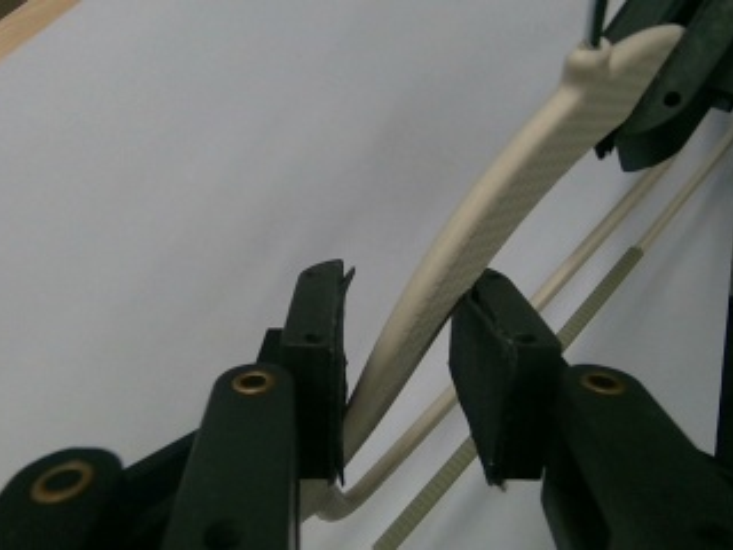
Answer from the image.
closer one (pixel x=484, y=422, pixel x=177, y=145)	Pixel x=484, y=422
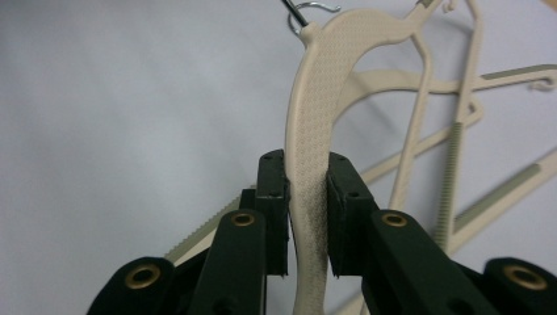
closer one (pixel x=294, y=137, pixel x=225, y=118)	Pixel x=294, y=137
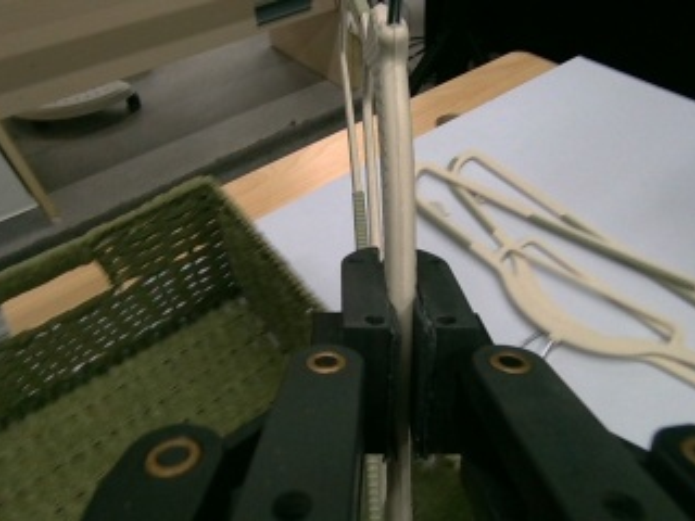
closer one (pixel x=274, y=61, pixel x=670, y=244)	Pixel x=670, y=244
